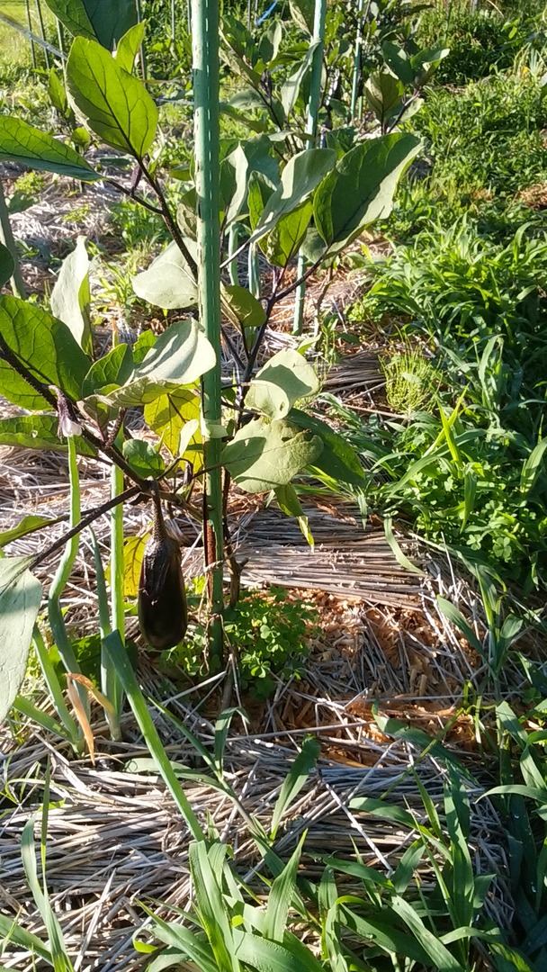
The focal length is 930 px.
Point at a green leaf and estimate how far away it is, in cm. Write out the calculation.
Position in the image: (74, 294)
Edge pixels: (77, 238), (85, 353)
Span in the image = √((85 − 77)² + (353 − 238)²) = 115 px
True span ≈ 12.9 cm
Depth = focal length × true span / span in the image = 930 × 12.9 / 115 = 104.3 cm
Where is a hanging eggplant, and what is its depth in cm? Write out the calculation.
Position in the image: (162, 587)
Edge pixels: (156, 492), (165, 649)
Span in the image = √((165 − 156)² + (649 − 492)²) = 157 px
True span ≈ 17.9 cm
Depth = focal length × true span / span in the image = 930 × 17.9 / 157 = 106.0 cm
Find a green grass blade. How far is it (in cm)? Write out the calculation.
Position in the image: (148, 730)
Edge pixels: (110, 634), (197, 839)
Span in the image = √((197 − 110)² + (839 − 634)²) = 223 px
True span ≈ 23.8 cm
Depth = focal length × true span / span in the image = 930 × 23.8 / 223 = 99.3 cm
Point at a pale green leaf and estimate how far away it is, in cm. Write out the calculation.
Position in the image: (111, 98)
Edge pixels: (72, 45), (147, 150)
Span in the image = √((147 − 72)² + (150 − 45)²) = 129 px
True span ≈ 12.9 cm
Depth = focal length × true span / span in the image = 930 × 12.9 / 129 = 93.0 cm
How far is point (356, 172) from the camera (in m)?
1.06
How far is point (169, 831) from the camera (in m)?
1.15
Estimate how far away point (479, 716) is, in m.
1.37
